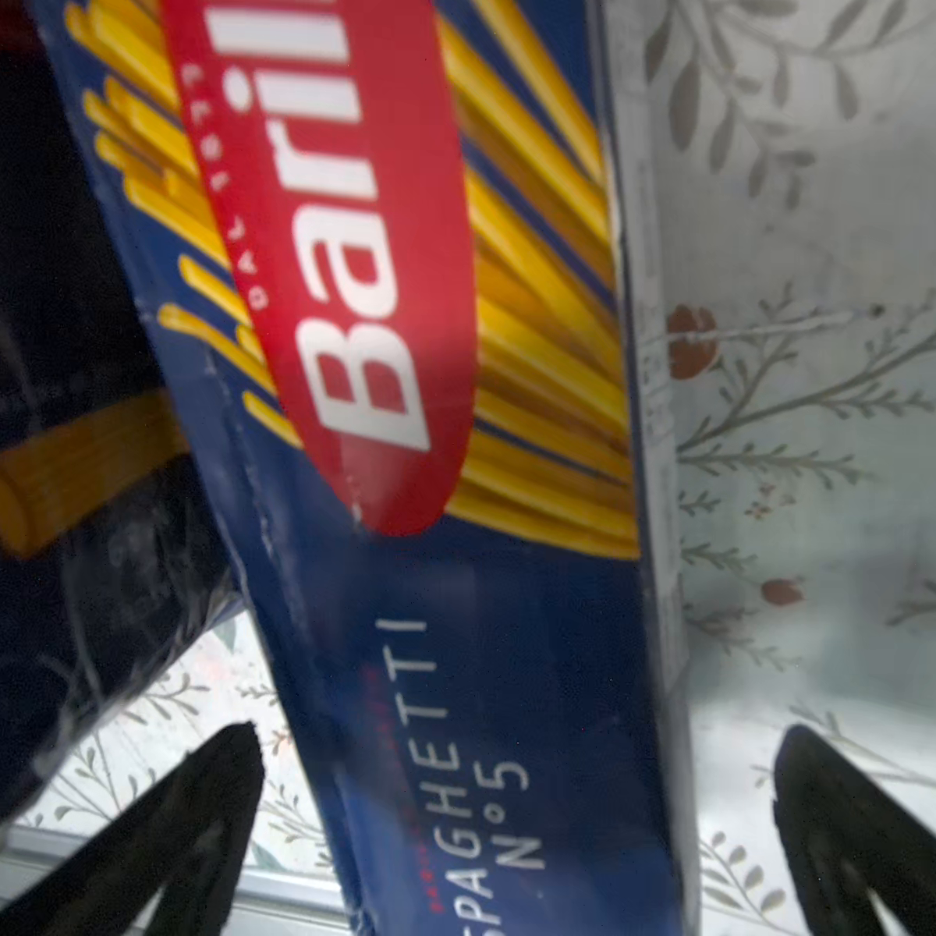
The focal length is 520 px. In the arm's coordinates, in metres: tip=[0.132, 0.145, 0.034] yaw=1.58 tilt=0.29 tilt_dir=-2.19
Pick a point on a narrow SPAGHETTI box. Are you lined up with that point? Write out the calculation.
Narrow SPAGHETTI box: at (484, 648)
Going straight down, the gripper lands at: (512, 755)
Error right in the picture ~ -0.002 m
Error up in the picture ~ 0.030 m
Picture right, in the arm's axes = (cos(yaw), sin(yaw)) = (cos(1.58), sin(1.58)) = (-0.009, 1.000)
Picture up, in the arm's axes = (-sin(yaw), cos(yaw)) = (-1.000, -0.009)
Move = error right * picture right + error up * picture up = -0.002 * (-0.009, 1.000) + 0.030 * (-1.000, -0.009) = (-0.030, -0.002) m
New position = tip + move = (0.132, 0.145) + (-0.030, -0.002) = (0.102, 0.143) m
Distance to move = sqrt((-0.030)**2 + (-0.002)**2) = 0.030 m
Lined up (within 0.02 m)? 0.030 >= 0.02, so no
